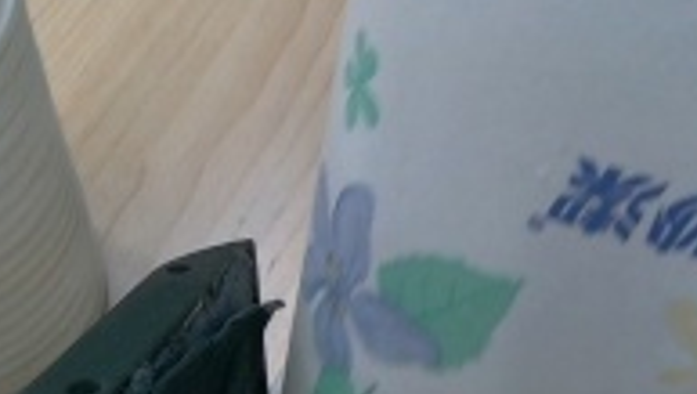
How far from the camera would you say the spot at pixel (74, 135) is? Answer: It's about 258 mm away.
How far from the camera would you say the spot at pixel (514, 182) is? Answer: The spot at pixel (514, 182) sits about 63 mm away.
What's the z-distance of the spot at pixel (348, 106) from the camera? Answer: That's 76 mm.
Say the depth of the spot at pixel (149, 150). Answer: Around 256 mm.
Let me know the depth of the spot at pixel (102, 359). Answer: Looks like 74 mm.
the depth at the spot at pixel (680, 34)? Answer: I'd say 54 mm.
